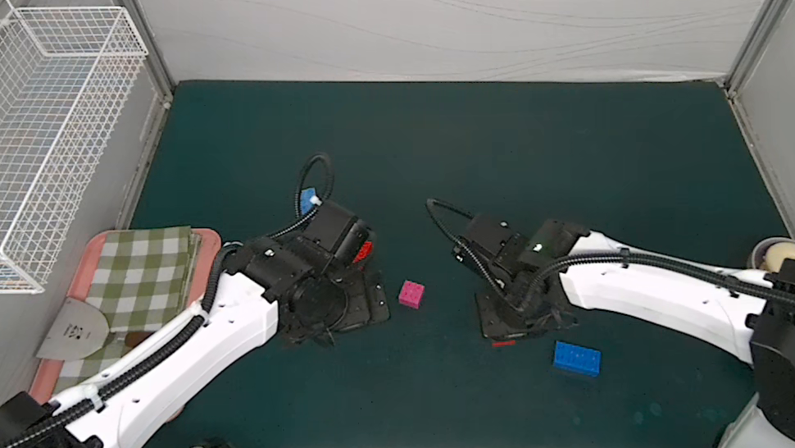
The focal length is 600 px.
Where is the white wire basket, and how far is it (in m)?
(43, 93), 0.778 m
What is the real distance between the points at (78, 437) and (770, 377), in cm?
50.2
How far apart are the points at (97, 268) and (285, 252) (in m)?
0.540
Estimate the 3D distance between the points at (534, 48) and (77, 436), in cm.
101.1
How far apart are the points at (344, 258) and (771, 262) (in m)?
0.670
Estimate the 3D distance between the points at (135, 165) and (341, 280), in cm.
63.6
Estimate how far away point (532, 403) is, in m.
0.836
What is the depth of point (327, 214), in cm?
65.1
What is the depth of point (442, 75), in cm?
126.4
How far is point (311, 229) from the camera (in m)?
0.646
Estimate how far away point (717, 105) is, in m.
1.244
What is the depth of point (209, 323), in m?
0.507
